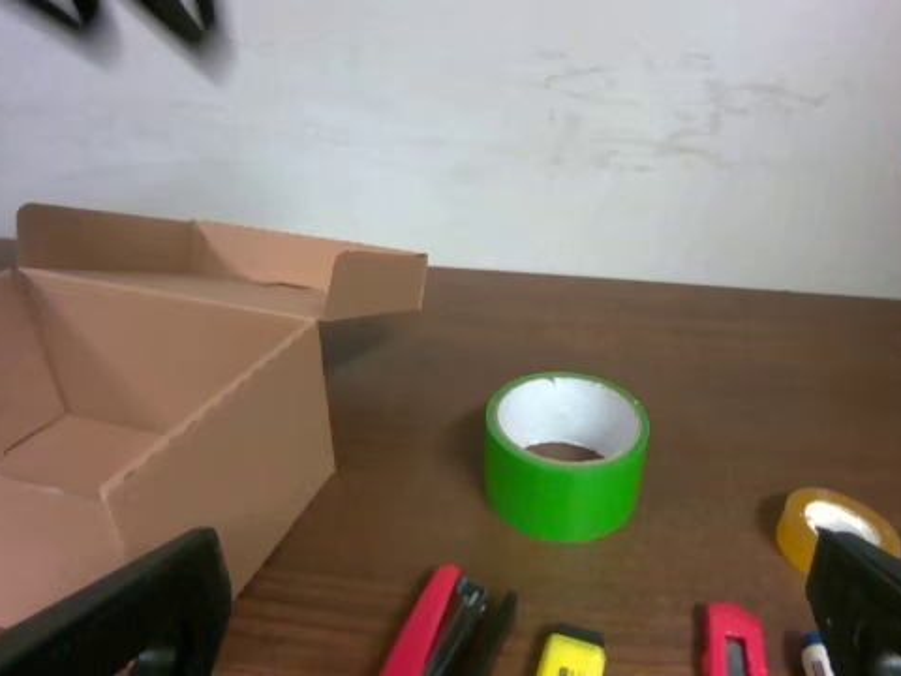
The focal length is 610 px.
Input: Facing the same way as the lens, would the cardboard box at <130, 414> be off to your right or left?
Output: left
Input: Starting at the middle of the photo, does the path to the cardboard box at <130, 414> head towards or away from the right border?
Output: away from
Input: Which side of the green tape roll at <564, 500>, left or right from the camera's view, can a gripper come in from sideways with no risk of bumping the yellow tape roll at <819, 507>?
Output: left
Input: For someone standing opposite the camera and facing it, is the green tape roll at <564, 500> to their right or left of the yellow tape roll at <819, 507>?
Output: right
